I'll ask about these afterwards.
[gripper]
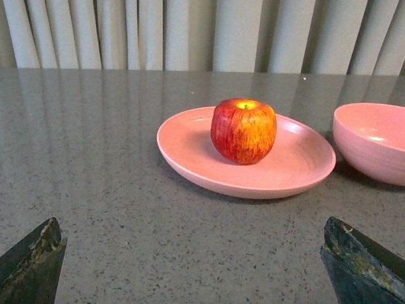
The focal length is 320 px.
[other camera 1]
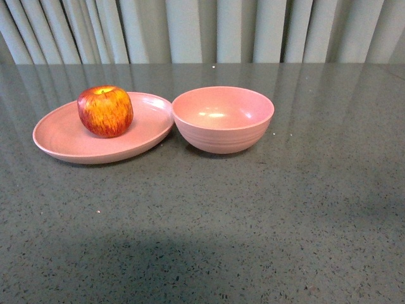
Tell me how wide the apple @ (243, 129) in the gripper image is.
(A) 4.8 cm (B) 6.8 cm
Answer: B
